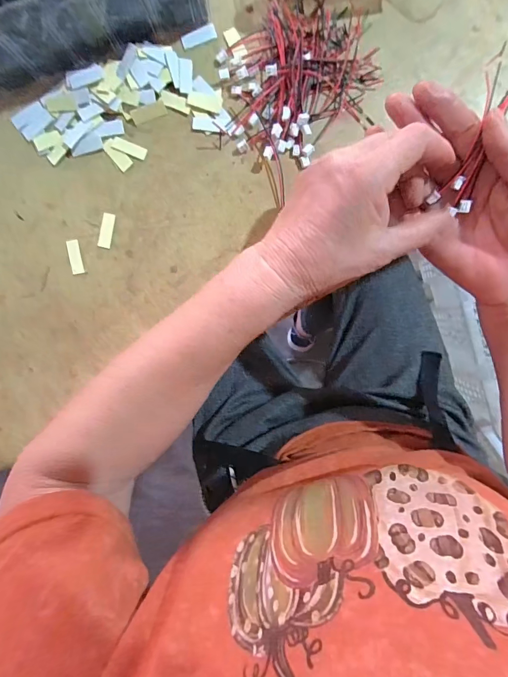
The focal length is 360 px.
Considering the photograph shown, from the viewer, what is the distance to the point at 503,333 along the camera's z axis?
0.26 meters

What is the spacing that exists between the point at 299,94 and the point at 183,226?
0.444 ft

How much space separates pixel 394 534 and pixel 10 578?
22.8cm

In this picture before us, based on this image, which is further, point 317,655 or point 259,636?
point 259,636

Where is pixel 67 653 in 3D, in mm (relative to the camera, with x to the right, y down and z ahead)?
(-93, 157, 182)

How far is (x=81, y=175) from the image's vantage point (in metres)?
0.30

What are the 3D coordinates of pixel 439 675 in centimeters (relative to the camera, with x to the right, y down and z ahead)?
(8.0, 14.6, 15.8)

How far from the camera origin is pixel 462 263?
251 mm

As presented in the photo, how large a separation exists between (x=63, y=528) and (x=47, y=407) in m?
0.12

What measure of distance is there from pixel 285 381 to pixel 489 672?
0.42 meters

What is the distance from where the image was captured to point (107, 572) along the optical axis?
223 millimetres

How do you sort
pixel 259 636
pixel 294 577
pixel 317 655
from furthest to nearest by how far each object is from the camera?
pixel 294 577 → pixel 259 636 → pixel 317 655

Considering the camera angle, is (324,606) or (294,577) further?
(294,577)

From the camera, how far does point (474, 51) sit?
0.28 m

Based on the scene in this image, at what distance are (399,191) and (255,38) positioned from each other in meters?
0.17

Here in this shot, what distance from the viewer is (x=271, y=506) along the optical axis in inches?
11.00

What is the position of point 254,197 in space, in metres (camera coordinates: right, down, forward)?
(0.000, -0.114, 0.296)

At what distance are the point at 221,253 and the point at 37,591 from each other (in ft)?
0.81

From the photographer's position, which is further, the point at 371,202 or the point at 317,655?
the point at 371,202

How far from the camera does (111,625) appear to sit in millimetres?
204

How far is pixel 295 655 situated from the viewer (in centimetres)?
17.8

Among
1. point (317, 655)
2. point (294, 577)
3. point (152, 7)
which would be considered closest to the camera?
point (317, 655)

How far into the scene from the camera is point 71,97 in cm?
28.4
